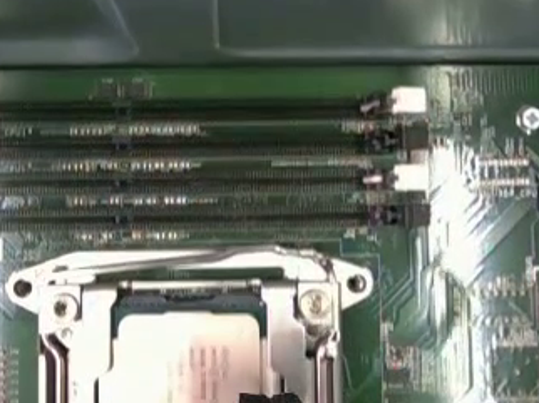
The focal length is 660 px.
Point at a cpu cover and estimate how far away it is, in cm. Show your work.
Location: (188, 283)
Edges: (37, 379), (342, 370)
Size in pixels = sqrt((342 - 37)**2 + (379 - 370)**2) = 305 px
Physical size ~ 8.3 cm
Distance from the camera = focal length * physical size / size in pixels = 660 * 8.3 / 305 = 18.0 cm
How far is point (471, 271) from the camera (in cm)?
18.9
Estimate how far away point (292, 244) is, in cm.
18.8
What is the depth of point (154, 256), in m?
0.186
